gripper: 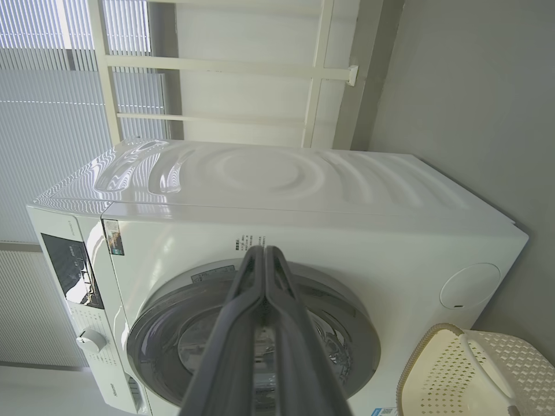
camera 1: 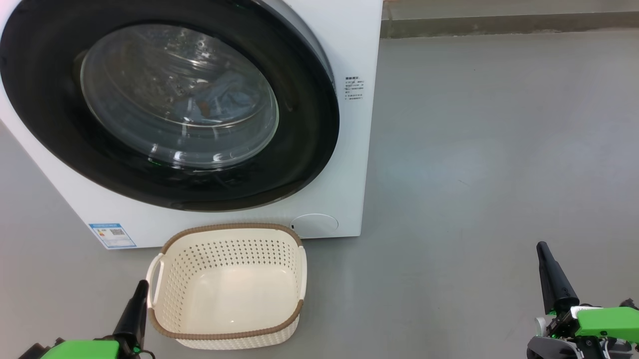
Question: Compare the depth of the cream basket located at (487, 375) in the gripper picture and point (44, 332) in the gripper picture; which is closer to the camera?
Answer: cream basket located at (487, 375) in the gripper picture

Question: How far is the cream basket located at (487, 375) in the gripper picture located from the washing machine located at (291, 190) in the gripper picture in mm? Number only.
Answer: 360

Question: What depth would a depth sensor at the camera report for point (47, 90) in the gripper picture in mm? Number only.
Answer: 1063

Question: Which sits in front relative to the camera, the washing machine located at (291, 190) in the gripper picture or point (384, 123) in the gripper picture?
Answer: washing machine located at (291, 190) in the gripper picture

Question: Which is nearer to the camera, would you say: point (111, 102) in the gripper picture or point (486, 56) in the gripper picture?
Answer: point (486, 56) in the gripper picture

